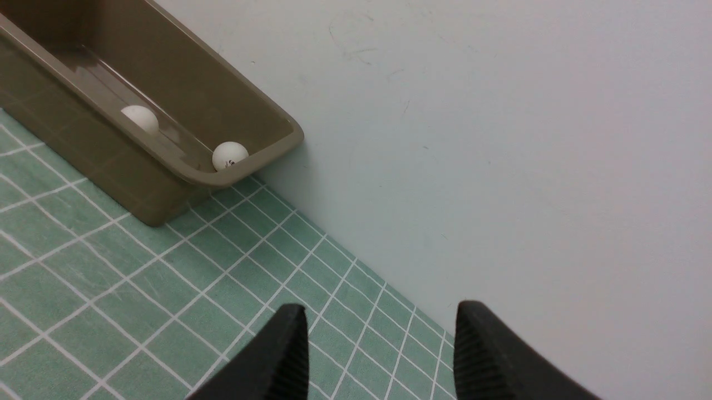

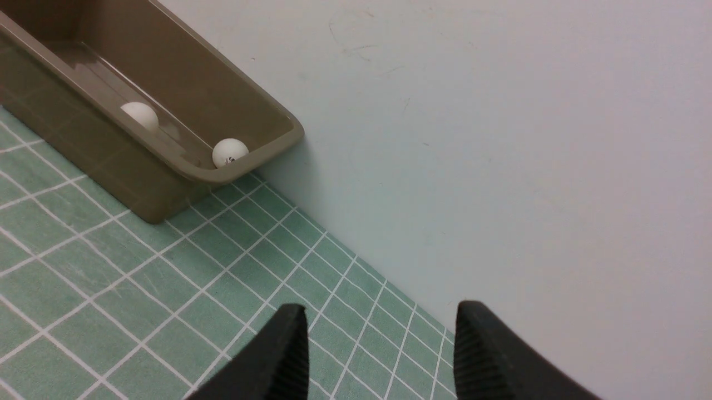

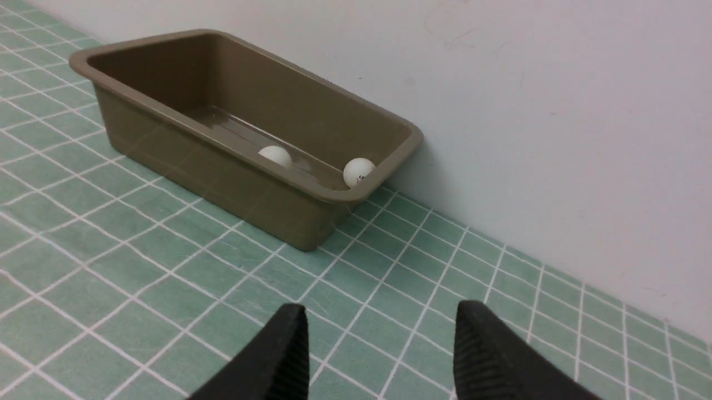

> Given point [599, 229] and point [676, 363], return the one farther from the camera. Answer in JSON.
{"result": "point [599, 229]"}
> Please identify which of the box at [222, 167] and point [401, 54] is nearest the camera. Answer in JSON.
{"result": "box at [222, 167]"}
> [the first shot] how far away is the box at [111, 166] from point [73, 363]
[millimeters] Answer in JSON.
{"result_mm": 170}
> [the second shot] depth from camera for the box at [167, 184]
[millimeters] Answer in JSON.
{"result_mm": 404}
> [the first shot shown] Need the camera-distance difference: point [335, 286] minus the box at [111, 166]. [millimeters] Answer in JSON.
{"result_mm": 131}
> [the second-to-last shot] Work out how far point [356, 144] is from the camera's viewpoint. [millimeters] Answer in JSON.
{"result_mm": 569}
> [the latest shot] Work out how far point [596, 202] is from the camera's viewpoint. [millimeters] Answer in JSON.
{"result_mm": 543}
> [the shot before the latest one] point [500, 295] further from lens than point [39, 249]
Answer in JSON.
{"result": true}
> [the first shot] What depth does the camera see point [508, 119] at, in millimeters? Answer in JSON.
{"result_mm": 512}
